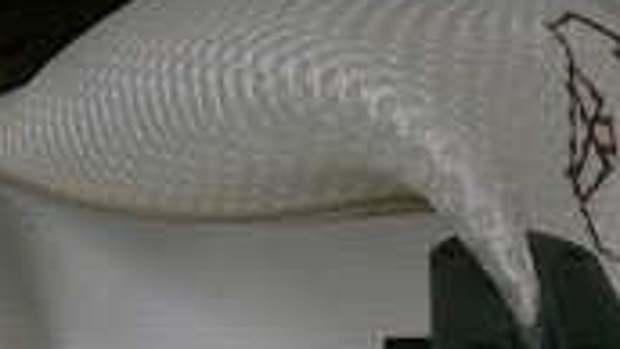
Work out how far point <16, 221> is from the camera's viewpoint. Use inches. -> 7.5
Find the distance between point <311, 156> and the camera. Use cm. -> 14.7
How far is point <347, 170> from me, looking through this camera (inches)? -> 5.8
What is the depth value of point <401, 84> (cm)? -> 12.3
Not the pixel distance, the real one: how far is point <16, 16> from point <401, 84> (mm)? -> 132
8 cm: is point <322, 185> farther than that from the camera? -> yes
